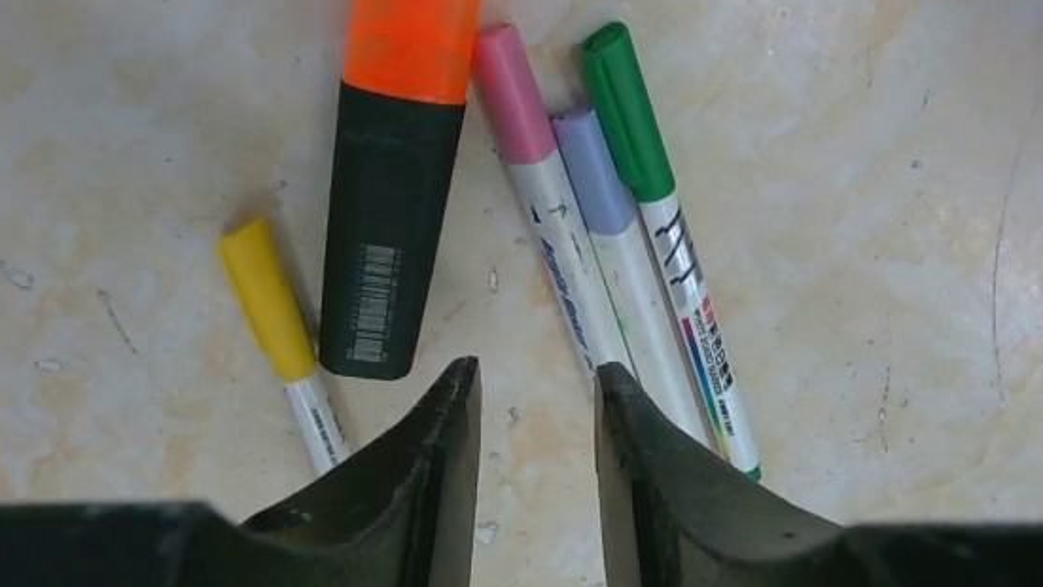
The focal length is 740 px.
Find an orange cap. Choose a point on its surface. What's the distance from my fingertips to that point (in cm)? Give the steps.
Where the fingertips would meet: at (540, 382), depth ≈ 14.9 cm
Orange cap: at (413, 12), depth ≈ 15.0 cm
Ahead = object depth - fingertip depth = 15.0 - 14.9 = 0.1 cm
Right of the fingertips ≈ -2.6 cm
Down from the fingertips ≈ -7.5 cm
Distance = √(ahead² + right² + down²) = √(0.1² + (-2.6)² + (-7.5)²) = 7.9 cm
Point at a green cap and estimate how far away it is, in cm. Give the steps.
Pixel: (627, 112)
Opposite edges: (598, 28), (652, 202)
Size in the image = √((652 - 598)² + (202 - 28)²) = 182 px
Physical size ≈ 4.2 cm
Distance from the camera = focal length × physical size / size in the image = 740 × 4.2 / 182 = 17.1 cm
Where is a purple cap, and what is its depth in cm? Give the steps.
Pixel: (591, 169)
Opposite edges: (572, 108), (616, 233)
Size in the image = √((616 - 572)² + (233 - 108)²) = 133 px
Physical size ≈ 3.2 cm
Distance from the camera = focal length × physical size / size in the image = 740 × 3.2 / 133 = 17.8 cm
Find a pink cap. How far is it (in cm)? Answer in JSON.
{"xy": [513, 93], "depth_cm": 16.7}
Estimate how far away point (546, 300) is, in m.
0.199
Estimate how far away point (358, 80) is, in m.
0.155
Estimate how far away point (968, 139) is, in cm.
19.7
